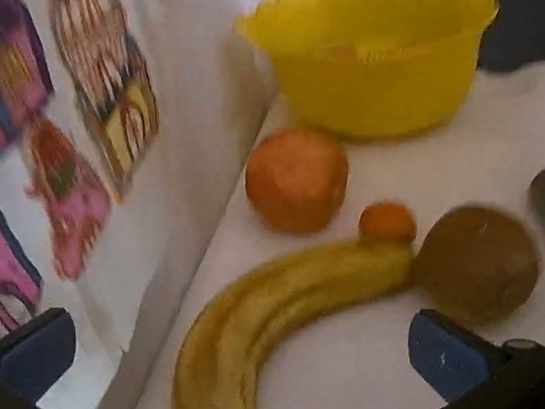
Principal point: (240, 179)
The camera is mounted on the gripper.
Input: From the gripper camera's point of view, where exactly is the kiwi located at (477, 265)? Please answer with x, y, z in centimetres using the axes x right, y up, z backward.
Output: 9.9, -3.3, -20.4
